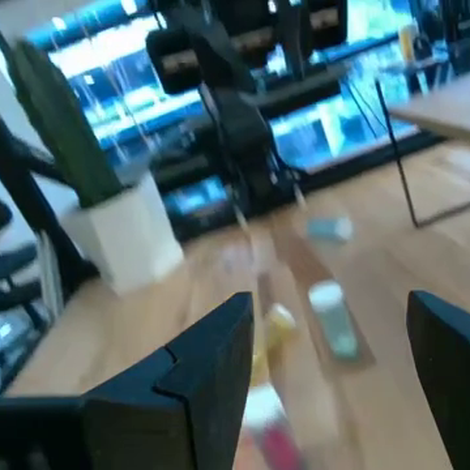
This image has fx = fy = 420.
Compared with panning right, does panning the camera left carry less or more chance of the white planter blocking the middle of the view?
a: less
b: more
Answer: b
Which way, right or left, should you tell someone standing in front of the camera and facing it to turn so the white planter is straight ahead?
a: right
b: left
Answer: a
